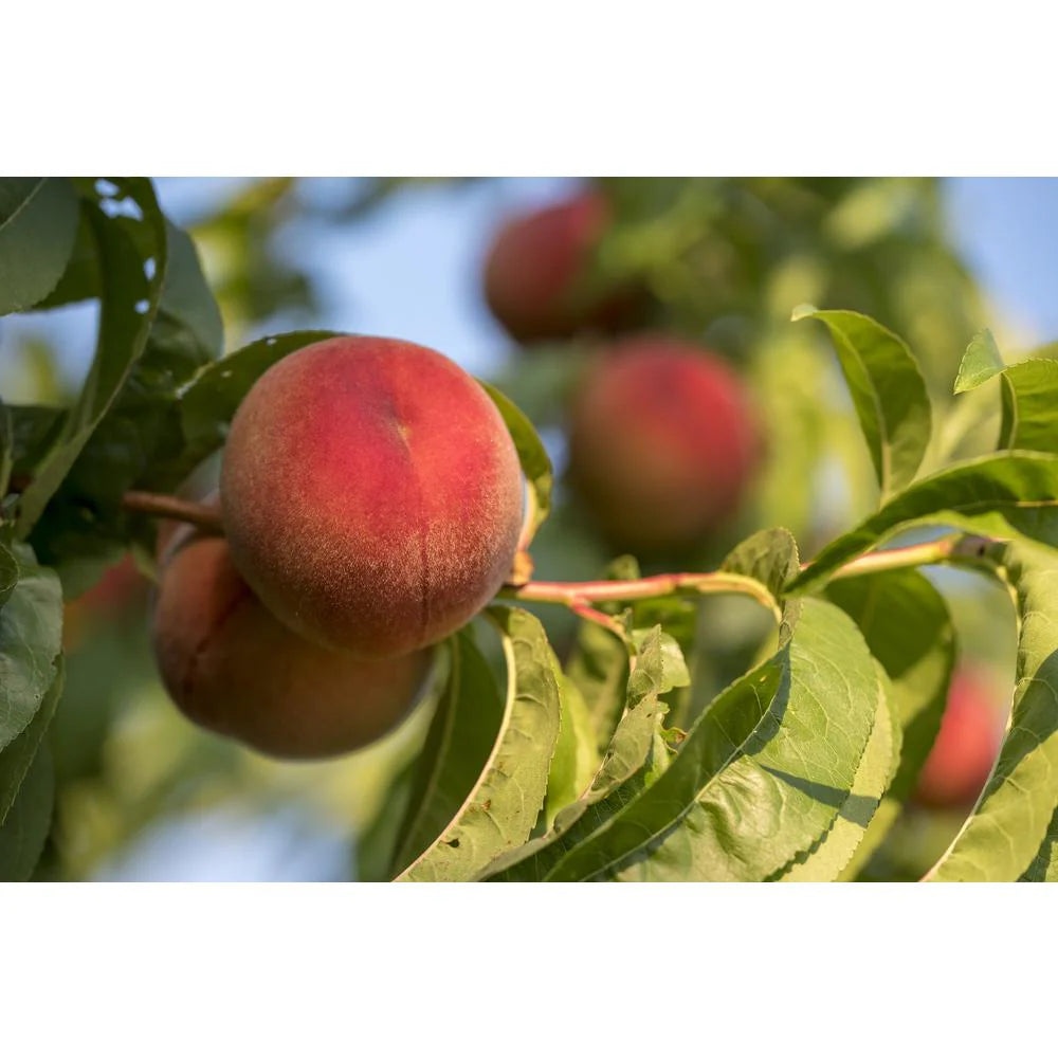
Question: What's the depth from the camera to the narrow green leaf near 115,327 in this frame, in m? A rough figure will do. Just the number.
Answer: 0.47

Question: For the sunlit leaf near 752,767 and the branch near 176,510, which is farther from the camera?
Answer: branch

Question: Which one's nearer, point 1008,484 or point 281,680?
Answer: point 1008,484

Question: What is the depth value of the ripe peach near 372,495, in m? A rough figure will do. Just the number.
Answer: 0.42

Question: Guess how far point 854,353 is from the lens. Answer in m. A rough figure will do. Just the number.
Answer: 0.46

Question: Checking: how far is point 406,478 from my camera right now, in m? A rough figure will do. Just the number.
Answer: 0.43

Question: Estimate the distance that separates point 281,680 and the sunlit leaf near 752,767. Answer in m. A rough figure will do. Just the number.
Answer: 0.13

